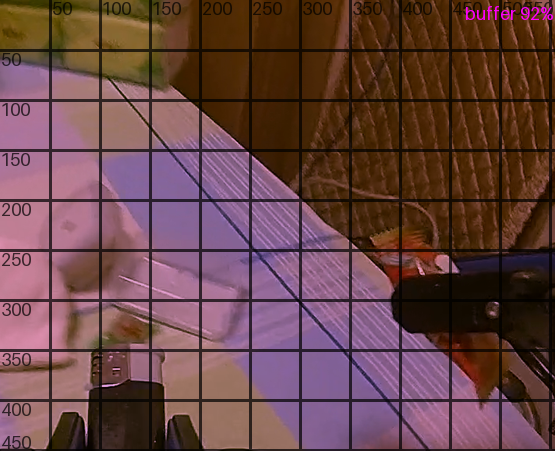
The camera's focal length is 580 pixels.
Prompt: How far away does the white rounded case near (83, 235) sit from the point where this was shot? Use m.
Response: 0.370

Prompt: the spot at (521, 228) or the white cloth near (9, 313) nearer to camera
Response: white cloth near (9, 313)

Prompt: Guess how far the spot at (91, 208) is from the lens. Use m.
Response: 0.383

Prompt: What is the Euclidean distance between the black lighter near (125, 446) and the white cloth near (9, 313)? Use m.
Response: 0.239

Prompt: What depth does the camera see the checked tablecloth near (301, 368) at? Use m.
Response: 0.386

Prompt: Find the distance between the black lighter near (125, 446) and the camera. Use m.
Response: 0.129

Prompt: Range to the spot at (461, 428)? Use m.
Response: 0.372

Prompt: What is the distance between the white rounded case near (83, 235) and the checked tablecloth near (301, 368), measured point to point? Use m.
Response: 0.172

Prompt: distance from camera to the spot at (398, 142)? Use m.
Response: 0.924

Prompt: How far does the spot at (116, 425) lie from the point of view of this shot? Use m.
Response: 0.134

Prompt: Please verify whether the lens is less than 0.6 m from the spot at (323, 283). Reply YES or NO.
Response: YES

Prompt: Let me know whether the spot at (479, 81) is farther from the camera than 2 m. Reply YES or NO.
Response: NO

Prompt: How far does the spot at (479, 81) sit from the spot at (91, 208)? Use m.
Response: 0.630

